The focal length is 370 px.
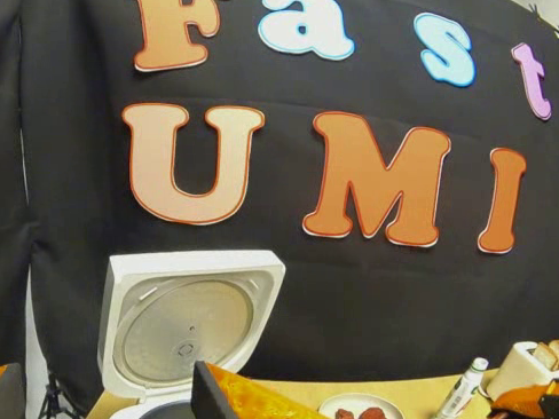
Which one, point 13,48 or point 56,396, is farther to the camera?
point 56,396

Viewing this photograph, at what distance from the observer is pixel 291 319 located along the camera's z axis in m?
0.844

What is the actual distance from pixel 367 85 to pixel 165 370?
0.798 metres

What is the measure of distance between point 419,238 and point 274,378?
0.513 meters

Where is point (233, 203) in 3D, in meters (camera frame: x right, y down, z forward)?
(-0.108, -0.016, 0.848)

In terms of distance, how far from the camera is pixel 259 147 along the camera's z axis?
0.840m

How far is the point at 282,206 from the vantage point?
0.840m

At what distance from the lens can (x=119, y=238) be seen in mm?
869

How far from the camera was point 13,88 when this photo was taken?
75.6 cm

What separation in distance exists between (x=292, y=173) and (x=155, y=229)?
1.212ft

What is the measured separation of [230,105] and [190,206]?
291 mm

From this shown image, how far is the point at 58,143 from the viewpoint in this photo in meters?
0.844

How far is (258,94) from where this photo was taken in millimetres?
840

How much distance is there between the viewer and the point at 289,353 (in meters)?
0.845

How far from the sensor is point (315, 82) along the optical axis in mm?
838

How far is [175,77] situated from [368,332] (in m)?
0.848

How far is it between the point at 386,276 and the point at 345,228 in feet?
0.547

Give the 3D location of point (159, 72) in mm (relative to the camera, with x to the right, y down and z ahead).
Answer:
(-276, -402, 846)

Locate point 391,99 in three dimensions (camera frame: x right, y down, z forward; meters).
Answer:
(0.299, -0.289, 0.840)
